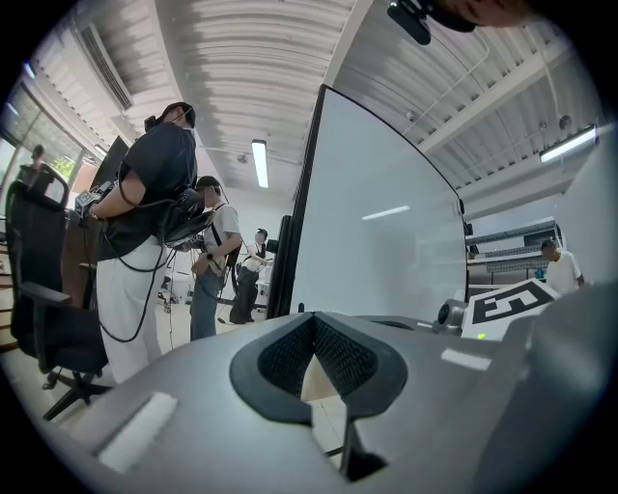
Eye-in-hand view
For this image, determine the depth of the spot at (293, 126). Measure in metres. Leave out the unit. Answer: 1.66
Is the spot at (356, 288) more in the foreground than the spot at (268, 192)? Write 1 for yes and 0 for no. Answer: 1
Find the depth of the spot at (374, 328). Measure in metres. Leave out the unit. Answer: 0.08
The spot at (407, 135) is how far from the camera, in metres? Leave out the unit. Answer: 1.45
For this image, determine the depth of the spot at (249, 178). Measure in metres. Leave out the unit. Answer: 2.94
